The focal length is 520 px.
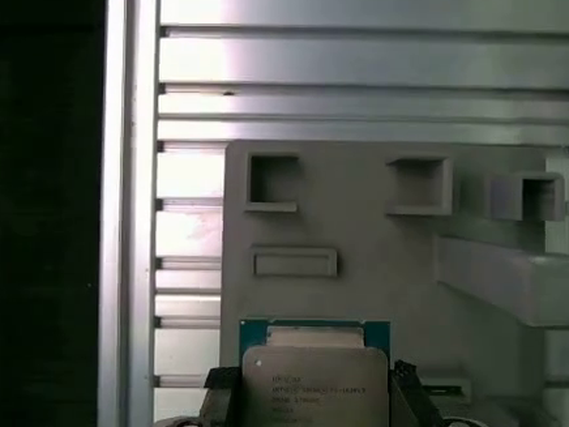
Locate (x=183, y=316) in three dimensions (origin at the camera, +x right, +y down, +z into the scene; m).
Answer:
(-0.069, 0.070, 0.356)

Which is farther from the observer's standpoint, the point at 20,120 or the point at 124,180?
the point at 20,120

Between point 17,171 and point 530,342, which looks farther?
point 17,171

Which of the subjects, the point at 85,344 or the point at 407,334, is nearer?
the point at 407,334

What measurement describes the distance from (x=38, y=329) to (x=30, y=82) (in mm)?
562

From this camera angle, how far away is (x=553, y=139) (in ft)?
1.174

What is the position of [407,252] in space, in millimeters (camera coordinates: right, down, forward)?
(83, 26, 351)

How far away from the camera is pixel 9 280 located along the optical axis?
1.170 m

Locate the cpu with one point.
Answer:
(313, 409)

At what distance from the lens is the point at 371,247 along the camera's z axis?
350 mm

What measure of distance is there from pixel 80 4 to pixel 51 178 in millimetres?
406

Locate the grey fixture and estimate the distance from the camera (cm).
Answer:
[388,244], 35.0 cm

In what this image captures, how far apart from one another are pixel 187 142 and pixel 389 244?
0.506ft

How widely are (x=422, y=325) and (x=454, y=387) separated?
42mm

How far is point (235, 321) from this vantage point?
1.140ft

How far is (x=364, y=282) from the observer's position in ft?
1.150

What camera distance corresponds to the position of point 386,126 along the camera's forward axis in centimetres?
35.6

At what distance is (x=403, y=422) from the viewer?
136 mm

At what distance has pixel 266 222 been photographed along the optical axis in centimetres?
34.9
